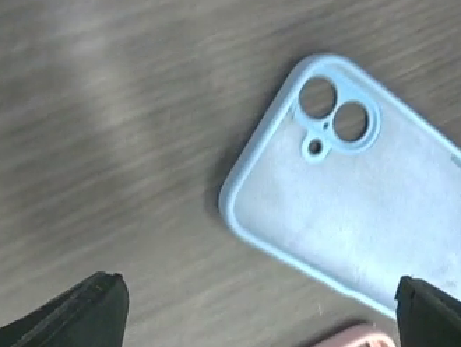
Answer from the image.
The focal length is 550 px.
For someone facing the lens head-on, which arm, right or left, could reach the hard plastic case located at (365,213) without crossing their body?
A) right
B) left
B) left
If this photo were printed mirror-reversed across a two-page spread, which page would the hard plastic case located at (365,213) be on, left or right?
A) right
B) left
B) left
